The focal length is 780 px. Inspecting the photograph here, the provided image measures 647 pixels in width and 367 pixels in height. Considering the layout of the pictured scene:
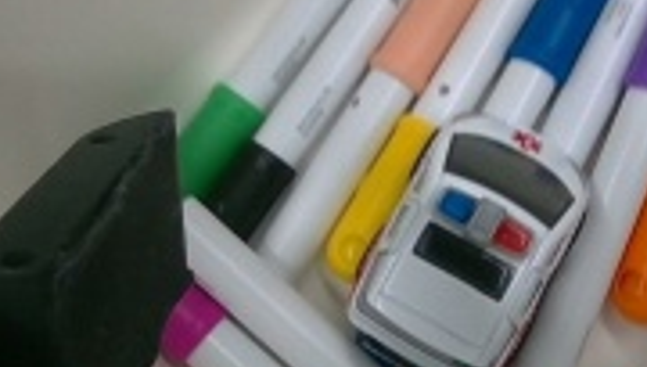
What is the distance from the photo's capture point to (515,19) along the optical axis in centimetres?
21.1

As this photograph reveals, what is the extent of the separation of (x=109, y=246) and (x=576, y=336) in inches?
5.93

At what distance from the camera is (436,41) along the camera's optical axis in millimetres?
213

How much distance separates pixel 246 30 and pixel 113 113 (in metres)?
0.044

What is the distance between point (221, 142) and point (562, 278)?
0.098 metres

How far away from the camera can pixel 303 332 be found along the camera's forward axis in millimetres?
209

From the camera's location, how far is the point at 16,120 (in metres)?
0.180

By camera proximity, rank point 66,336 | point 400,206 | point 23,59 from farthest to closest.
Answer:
point 400,206, point 23,59, point 66,336

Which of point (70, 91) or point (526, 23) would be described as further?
point (526, 23)

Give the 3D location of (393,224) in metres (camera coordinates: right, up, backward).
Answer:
(0.017, -0.010, -0.193)

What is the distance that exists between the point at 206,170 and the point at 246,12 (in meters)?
0.047

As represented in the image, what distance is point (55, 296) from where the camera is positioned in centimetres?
6.9

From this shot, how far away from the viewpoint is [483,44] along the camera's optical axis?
0.212 m

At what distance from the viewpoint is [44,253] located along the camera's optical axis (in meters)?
0.071

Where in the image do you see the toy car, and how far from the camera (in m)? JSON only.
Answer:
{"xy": [469, 250], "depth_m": 0.185}

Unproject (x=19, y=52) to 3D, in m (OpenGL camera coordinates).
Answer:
(-0.065, 0.028, -0.170)

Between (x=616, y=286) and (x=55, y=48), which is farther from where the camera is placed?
(x=616, y=286)

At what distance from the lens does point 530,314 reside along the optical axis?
18.6 centimetres
